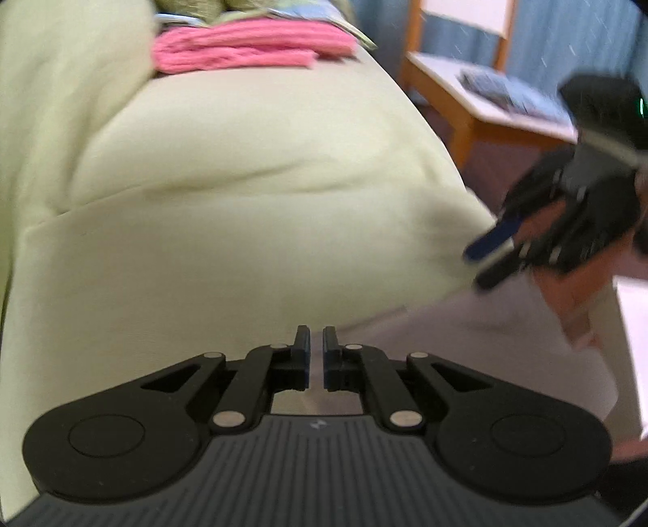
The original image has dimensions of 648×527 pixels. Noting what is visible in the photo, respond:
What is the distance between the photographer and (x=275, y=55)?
0.50 m

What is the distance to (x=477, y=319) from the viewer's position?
0.24 metres

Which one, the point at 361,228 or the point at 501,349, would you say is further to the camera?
the point at 361,228

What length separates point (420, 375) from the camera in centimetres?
8.1

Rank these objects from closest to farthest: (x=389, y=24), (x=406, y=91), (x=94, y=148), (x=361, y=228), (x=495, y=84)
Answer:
(x=361, y=228) < (x=94, y=148) < (x=495, y=84) < (x=406, y=91) < (x=389, y=24)

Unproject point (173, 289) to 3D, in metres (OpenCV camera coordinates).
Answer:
(-0.134, 0.026, 0.256)

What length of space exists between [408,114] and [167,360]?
1.648 feet

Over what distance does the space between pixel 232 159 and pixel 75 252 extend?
23.3 cm

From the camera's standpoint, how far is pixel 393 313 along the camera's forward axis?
0.818 feet

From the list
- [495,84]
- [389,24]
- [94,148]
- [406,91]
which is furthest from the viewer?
[389,24]

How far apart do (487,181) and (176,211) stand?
3.716 ft

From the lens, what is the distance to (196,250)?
283 millimetres

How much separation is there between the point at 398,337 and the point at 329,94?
42.7 cm

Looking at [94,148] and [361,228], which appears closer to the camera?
[361,228]

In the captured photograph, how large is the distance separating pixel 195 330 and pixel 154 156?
278mm

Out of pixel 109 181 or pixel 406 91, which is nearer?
pixel 109 181

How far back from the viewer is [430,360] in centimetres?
8.9

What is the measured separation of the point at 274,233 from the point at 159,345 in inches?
6.09

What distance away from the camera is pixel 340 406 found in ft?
0.63

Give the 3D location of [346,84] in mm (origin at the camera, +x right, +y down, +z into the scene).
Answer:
(51, -334, 502)

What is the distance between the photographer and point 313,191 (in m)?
0.34

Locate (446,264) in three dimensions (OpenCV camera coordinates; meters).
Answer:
(0.127, 0.004, 0.284)

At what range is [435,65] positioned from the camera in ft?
2.13
